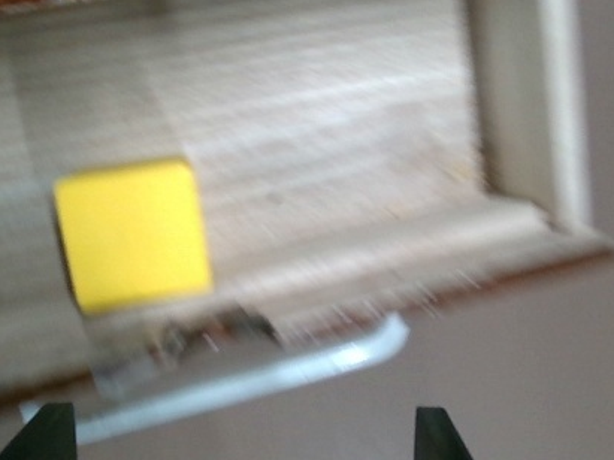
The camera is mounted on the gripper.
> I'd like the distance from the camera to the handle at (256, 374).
10.1 inches
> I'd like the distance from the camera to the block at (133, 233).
8.9 inches
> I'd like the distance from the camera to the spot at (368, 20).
10.1 inches
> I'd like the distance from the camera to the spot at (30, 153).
9.3 inches
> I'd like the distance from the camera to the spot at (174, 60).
9.5 inches
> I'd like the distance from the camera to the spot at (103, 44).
9.1 inches
